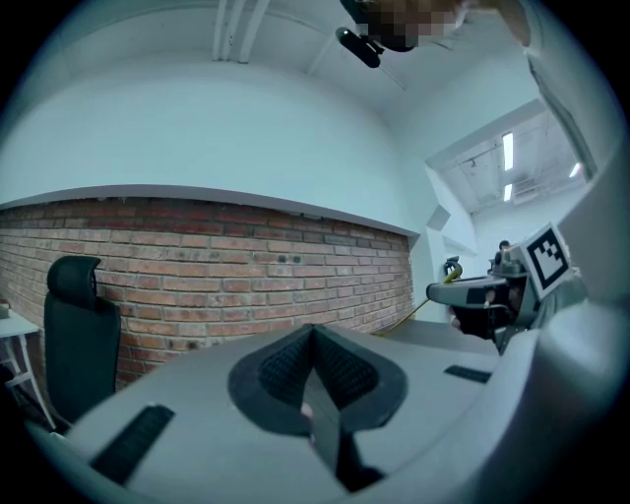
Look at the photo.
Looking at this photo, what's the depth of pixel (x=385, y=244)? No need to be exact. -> 1.03 m from the camera.
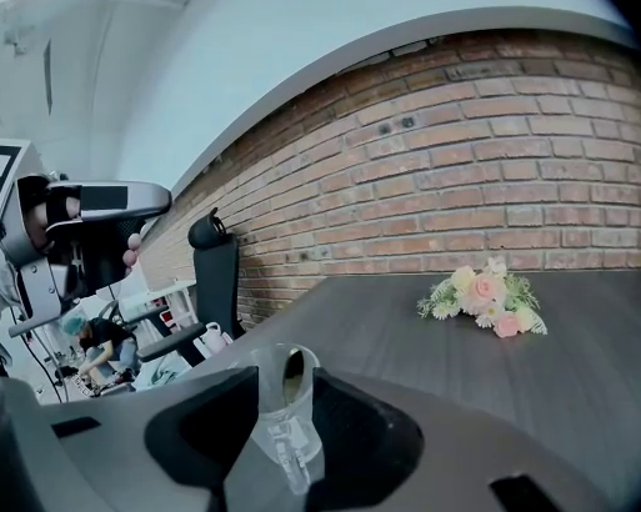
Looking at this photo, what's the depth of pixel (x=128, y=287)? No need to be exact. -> 2.09 m from the camera.
